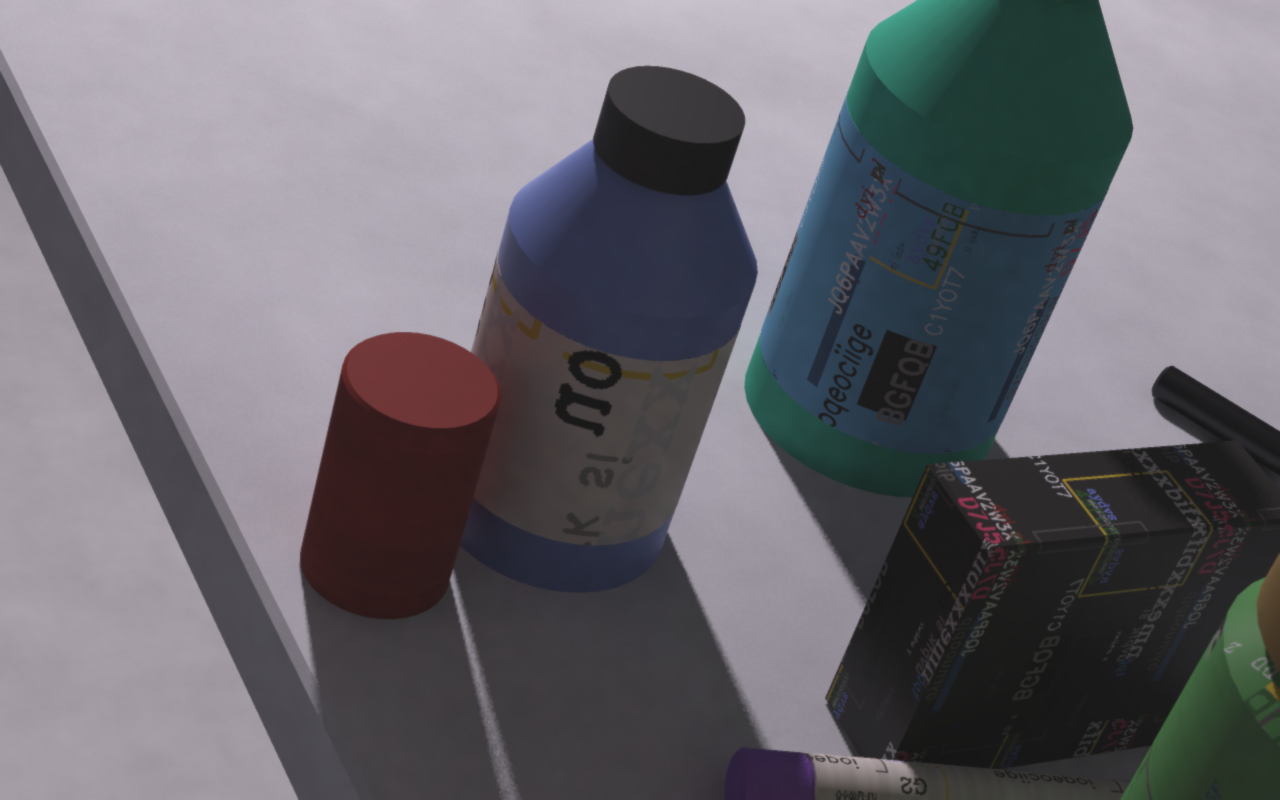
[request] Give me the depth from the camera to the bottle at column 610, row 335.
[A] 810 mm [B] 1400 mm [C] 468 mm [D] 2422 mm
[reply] [C]
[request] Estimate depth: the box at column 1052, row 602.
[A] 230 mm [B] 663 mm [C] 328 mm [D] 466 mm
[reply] [D]
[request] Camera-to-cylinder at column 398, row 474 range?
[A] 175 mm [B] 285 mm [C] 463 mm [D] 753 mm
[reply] [C]
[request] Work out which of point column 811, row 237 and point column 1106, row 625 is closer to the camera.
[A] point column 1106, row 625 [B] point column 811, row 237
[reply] [A]
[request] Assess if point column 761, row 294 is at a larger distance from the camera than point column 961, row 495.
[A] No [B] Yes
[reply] [B]
